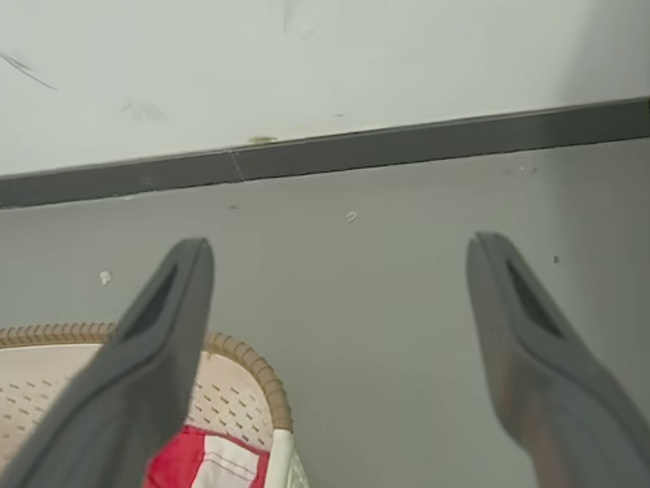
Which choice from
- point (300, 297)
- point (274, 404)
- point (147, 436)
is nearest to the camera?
point (147, 436)

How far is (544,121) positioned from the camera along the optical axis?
562mm

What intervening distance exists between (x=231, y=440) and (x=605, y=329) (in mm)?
277

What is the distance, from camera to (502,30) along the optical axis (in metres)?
0.493

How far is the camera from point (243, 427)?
16.95 inches

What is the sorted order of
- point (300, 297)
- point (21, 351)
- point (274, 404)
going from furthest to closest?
point (300, 297) > point (21, 351) > point (274, 404)

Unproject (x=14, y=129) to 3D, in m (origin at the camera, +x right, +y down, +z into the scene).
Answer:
(-0.303, -0.113, 0.621)

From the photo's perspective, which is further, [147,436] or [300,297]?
[300,297]

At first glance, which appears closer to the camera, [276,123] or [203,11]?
[203,11]

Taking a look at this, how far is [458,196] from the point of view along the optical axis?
58.0 centimetres

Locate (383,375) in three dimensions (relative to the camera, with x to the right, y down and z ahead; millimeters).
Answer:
(44, 99, 492)

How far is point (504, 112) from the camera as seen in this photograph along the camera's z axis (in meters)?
0.561

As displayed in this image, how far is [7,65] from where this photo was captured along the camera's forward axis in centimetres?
55.7

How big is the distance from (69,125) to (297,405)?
1.139ft

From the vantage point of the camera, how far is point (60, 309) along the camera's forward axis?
1.981ft

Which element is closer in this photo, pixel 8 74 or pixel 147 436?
pixel 147 436

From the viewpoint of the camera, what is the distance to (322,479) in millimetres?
456

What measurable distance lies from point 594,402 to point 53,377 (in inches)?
15.91

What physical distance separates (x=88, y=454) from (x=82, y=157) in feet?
2.063

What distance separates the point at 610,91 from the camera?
20.99 inches

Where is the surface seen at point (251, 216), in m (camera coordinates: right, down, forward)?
(-0.071, -0.027, 0.622)

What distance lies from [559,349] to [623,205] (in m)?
0.501

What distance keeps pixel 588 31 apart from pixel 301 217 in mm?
284
